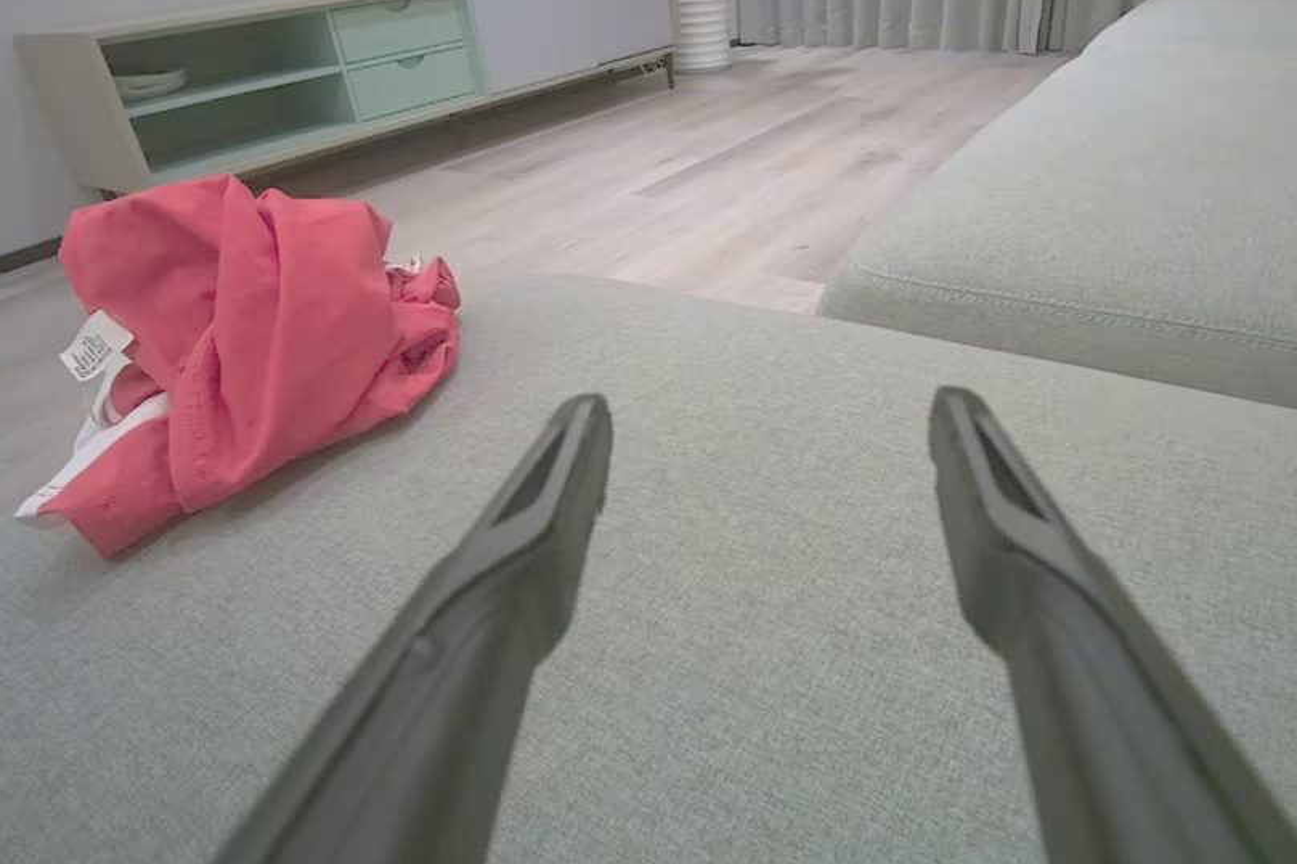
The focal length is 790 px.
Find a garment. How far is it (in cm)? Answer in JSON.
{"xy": [230, 354], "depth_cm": 36.9}
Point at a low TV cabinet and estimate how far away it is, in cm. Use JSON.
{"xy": [357, 55], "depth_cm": 210.5}
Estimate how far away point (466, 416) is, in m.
0.416
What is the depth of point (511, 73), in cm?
255.0
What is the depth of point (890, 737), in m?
0.232
